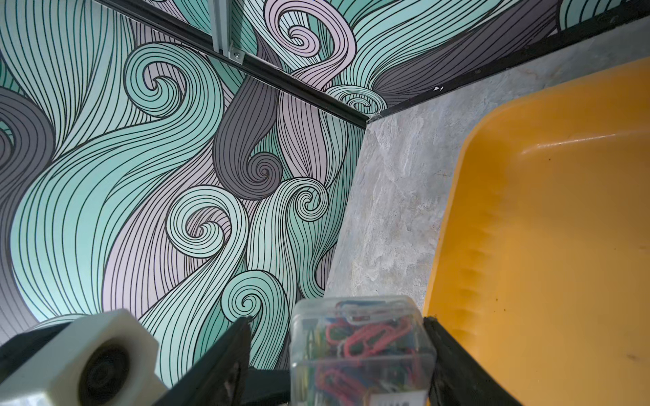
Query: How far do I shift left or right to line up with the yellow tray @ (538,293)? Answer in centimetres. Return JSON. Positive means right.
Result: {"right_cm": 19.9}
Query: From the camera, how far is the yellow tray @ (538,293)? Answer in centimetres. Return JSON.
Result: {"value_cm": 21.9}
